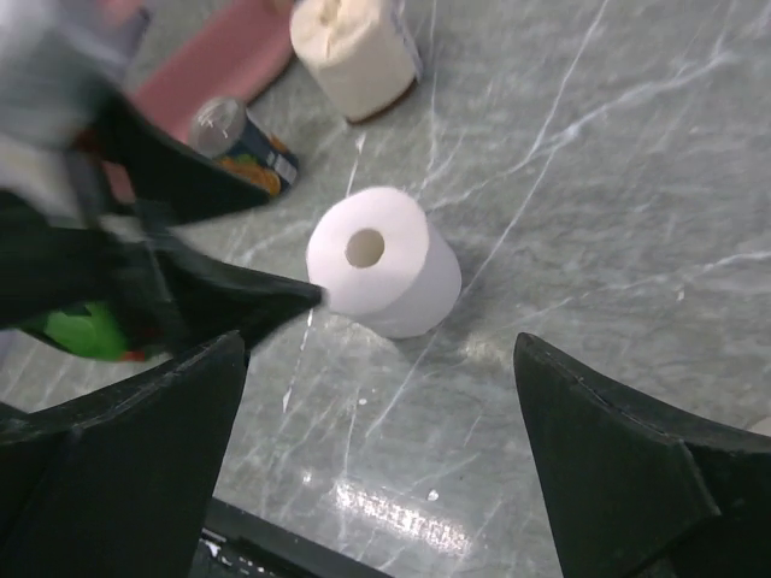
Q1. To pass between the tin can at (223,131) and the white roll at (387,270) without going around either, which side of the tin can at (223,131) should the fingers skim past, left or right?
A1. right

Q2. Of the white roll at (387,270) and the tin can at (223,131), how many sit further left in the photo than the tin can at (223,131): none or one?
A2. none

